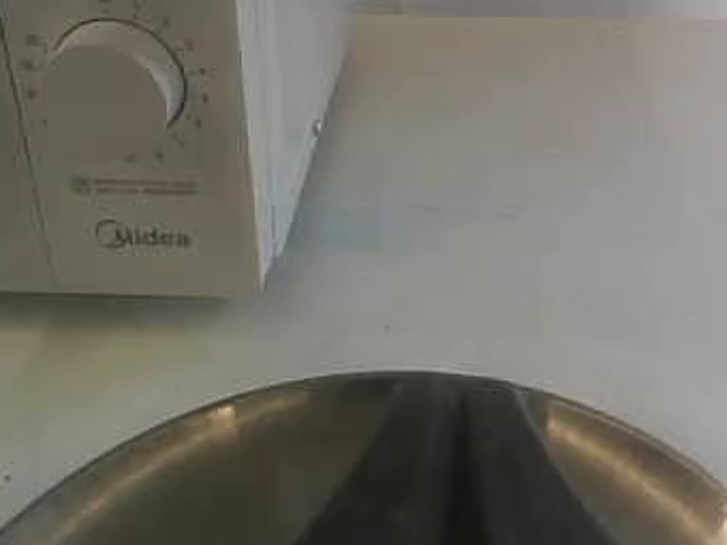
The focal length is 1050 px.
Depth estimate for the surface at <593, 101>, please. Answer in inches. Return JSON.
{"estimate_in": 21.7}
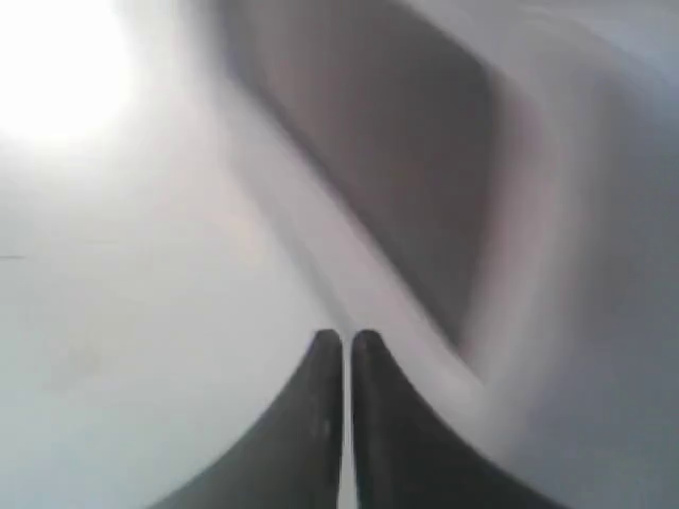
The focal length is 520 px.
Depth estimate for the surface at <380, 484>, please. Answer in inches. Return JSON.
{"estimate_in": 2.5}
